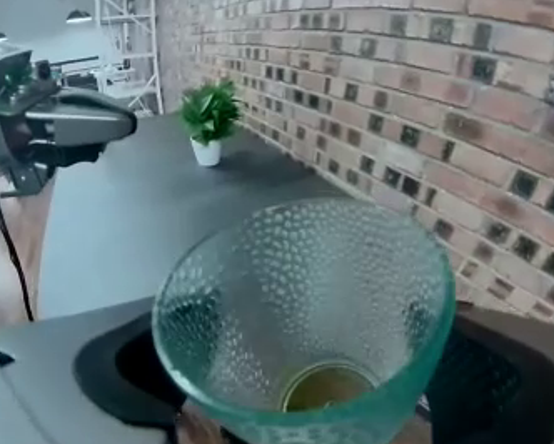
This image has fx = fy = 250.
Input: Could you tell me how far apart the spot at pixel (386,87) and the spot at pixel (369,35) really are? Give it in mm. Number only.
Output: 134
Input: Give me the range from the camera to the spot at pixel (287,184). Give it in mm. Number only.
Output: 767
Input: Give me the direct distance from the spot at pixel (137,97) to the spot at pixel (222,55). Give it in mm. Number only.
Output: 1939
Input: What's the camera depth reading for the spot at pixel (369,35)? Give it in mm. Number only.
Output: 456
